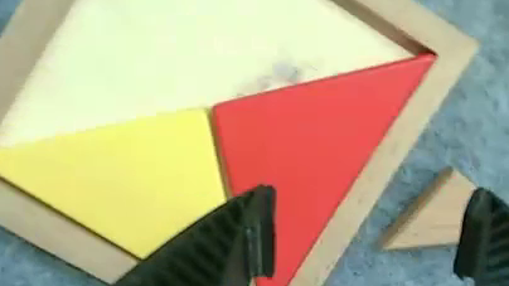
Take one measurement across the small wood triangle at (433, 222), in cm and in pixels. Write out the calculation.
Actual span ≈ 2.8 cm
Endpoints: (410, 248), (470, 183)
Span in pixels = sqrt((470 - 410)^2 + (248 - 183)^2) = 88 px
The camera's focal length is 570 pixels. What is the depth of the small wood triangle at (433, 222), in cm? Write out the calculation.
Distance from the camera = focal length * actual span / span in pixels = 570 * 2.8 / 88 = 18.1 cm
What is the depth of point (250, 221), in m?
0.112
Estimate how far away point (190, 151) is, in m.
0.169
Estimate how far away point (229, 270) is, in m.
0.100
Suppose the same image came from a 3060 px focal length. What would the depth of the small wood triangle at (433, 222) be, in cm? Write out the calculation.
Distance from the camera = focal length * actual span / span in pixels = 3060 * 2.8 / 88 = 97.4 cm
